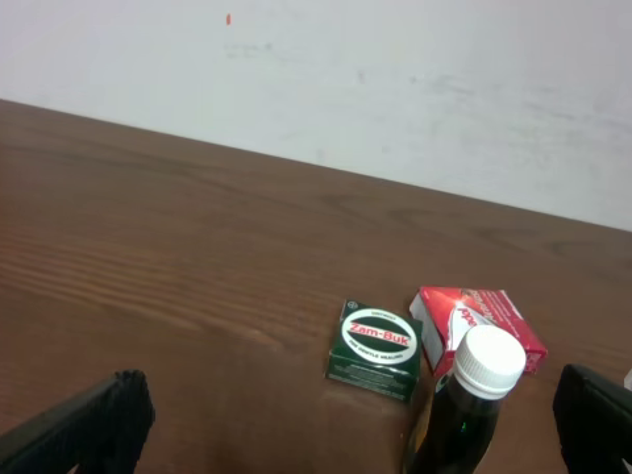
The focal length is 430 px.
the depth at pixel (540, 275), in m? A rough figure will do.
roughly 0.46 m
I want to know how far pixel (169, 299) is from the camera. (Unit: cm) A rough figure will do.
roughly 34 cm
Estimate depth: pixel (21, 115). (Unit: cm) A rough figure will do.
roughly 60 cm
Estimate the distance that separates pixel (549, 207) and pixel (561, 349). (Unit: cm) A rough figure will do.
roughly 29 cm
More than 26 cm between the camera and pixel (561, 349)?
yes
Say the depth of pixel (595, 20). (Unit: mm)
roughly 464 mm
